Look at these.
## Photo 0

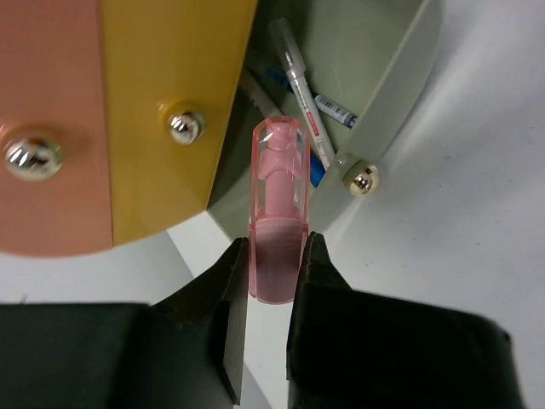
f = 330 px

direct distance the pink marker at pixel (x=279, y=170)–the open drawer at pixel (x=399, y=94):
9 cm
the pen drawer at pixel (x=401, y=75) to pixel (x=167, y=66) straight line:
11 cm
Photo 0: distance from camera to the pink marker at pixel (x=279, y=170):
12 cm
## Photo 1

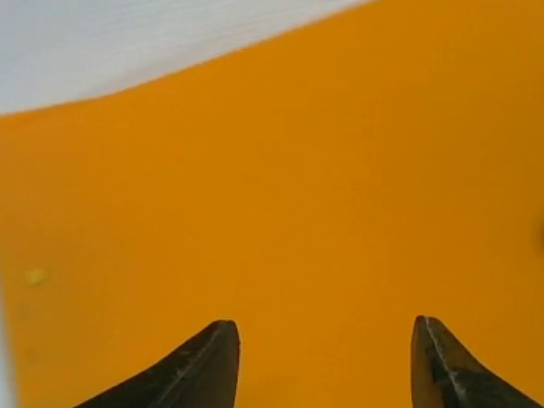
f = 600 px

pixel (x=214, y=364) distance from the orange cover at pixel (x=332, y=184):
16 cm
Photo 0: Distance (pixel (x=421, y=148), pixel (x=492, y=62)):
6 cm
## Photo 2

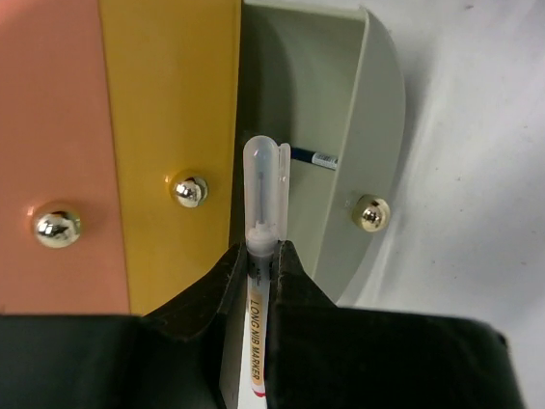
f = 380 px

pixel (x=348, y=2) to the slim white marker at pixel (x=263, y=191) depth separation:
14 cm
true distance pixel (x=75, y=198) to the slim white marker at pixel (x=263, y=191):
11 cm
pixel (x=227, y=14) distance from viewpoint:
20 cm
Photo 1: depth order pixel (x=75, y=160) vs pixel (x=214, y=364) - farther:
pixel (x=75, y=160)
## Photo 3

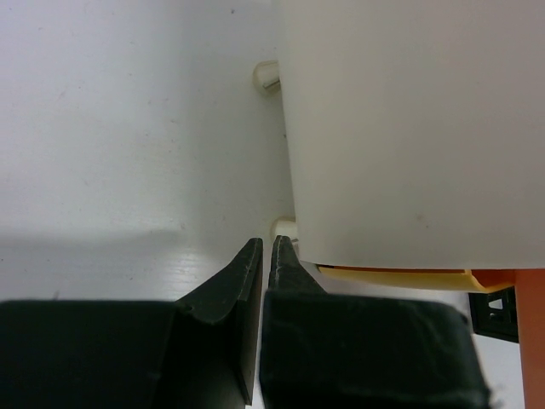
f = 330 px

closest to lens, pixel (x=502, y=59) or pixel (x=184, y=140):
pixel (x=502, y=59)
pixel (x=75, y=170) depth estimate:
20 cm
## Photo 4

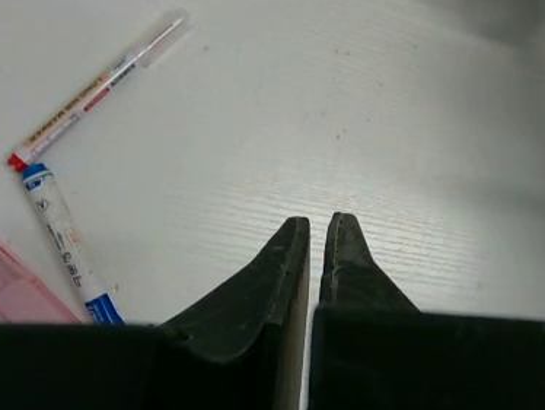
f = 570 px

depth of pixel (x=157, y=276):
34 cm
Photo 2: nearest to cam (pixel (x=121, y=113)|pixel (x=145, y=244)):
pixel (x=121, y=113)
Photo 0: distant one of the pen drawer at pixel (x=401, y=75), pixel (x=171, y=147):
pixel (x=171, y=147)
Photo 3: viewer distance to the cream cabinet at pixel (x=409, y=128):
11 cm
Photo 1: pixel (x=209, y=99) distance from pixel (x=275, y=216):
7 cm
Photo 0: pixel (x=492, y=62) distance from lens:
19 cm
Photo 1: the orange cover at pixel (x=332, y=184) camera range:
26 cm
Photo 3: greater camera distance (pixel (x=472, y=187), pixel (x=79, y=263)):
pixel (x=79, y=263)
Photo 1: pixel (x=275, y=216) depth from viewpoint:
27 cm
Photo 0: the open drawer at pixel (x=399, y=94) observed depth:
17 cm
